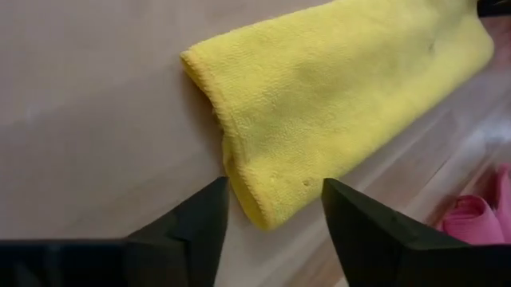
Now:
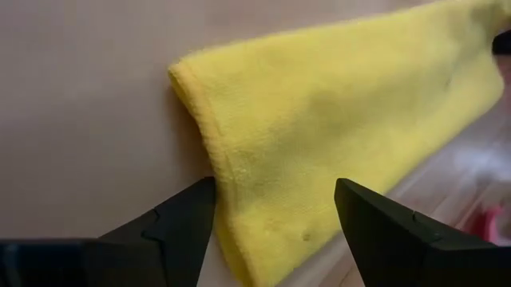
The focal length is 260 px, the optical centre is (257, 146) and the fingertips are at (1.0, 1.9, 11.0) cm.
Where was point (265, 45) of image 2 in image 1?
[256, 28]
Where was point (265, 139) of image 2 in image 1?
[261, 102]
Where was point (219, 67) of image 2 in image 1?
[219, 49]
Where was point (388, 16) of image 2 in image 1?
out of view
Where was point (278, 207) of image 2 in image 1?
[280, 159]
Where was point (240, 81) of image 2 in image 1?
[237, 59]
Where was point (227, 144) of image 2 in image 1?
[231, 107]
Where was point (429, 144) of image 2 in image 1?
[417, 104]
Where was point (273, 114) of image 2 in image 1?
[266, 84]
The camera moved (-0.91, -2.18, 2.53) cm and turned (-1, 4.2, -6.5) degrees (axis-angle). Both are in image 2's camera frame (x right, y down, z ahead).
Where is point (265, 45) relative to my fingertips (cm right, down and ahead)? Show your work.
In image 1: (256, 28)
Lens distortion: small
Corrected for the turn = (256, 28) rotated by (1, -4.2, 6.5) degrees = (251, 22)
Shift in y = 22 - 45 = -23 px
Pixels from centre = 22 - 146 = -124 px
Depth = (focal length × move down - pixels from centre × move ahead) / shift = (260 × (-2.18) - (-124) × 2.53) / (-23) = (-566.8 - (-313.72)) / (-23) = -253.08 / (-23) = 11.0 cm
Right of the camera = (x - centre x) × depth / focal length = (265 - 257) × 11.0 / 260 = 0.3 cm
Down from the camera = (y - centre y) × depth / focal length = (45 - 146) × 11.0 / 260 = -4.3 cm
Offset = (right, down, depth) - fingertips = (0.3, -4.3, 11.0) - (1.0, 1.9, 11.0) = (-0.7, -6.2, 0.0) cm
Between the fingers? no
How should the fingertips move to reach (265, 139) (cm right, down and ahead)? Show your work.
In image 1: (261, 102)
Lens distortion: small
Corrected for the turn = (261, 102) rotated by (1, -4.2, 6.5) degrees = (247, 97)
Shift in y = 97 - 139 = -42 px
Pixels from centre = 97 - 146 = -49 px
Depth = (focal length × move down - pixels from centre × move ahead) / shift = (260 × (-2.18) - (-49) × 2.53) / (-42) = (-566.8 - (-123.97)) / (-42) = -442.83 / (-42) = 10.5 cm
Right of the camera = (x - centre x) × depth / focal length = (265 - 257) × 10.5 / 260 = 0.3 cm
Down from the camera = (y - centre y) × depth / focal length = (139 - 146) × 10.5 / 260 = -0.3 cm
Offset = (right, down, depth) - fingertips = (0.3, -0.3, 10.5) - (1.0, 1.9, 11.0) = (-0.7, -2.2, -0.5) cm
Between the fingers? no
